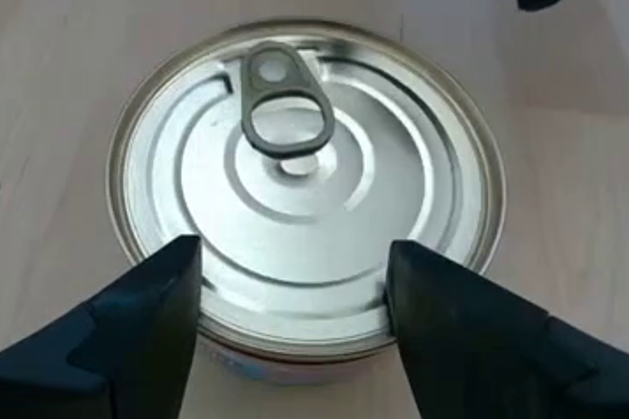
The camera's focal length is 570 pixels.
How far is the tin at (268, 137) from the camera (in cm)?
12.0
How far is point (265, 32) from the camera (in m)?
0.13
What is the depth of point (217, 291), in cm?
10.6
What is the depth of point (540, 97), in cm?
18.4
